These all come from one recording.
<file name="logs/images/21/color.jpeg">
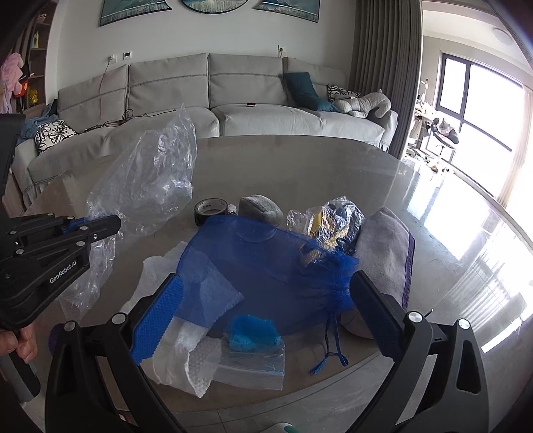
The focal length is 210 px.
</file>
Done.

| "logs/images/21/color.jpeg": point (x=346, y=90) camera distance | 1733 mm. |
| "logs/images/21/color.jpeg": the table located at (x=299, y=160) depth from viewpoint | 497 mm. |
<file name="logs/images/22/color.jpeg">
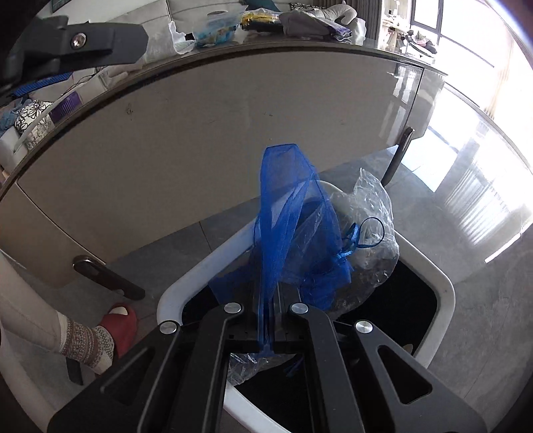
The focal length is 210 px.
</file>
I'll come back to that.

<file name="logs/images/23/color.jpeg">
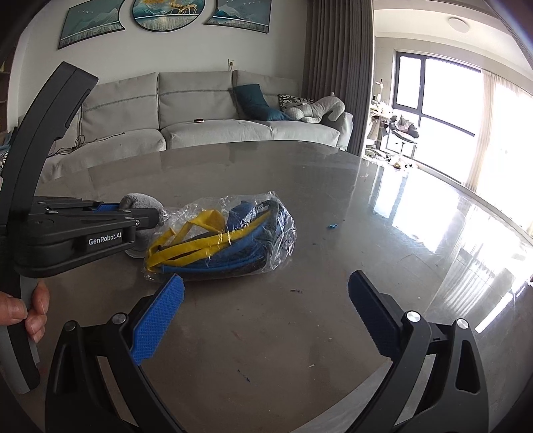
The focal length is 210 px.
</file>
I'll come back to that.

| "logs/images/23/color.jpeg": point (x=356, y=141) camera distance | 1908 mm. |
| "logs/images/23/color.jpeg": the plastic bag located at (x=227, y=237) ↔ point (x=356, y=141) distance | 2176 mm. |
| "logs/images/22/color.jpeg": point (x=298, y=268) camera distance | 121 mm. |
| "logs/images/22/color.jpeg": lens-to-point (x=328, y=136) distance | 308 mm. |
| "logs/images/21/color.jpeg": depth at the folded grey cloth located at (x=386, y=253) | 205 mm. |
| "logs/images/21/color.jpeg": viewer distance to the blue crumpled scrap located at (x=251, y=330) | 149 mm. |
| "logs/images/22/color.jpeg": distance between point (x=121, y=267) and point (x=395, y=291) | 597 mm. |
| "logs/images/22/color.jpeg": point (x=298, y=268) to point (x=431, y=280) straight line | 137 mm. |
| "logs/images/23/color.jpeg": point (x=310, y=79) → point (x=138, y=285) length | 2747 mm. |
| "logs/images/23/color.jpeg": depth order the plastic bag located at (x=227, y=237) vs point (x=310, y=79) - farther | Point (x=310, y=79). |
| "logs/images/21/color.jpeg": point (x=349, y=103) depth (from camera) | 1540 mm. |
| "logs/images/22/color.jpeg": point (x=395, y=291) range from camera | 170 mm. |
